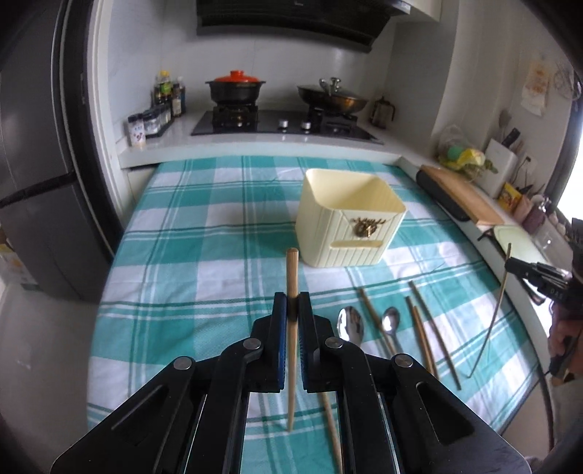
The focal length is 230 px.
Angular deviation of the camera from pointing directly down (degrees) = 47
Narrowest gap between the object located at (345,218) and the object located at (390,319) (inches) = 4.0
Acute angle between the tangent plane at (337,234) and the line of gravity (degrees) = 2
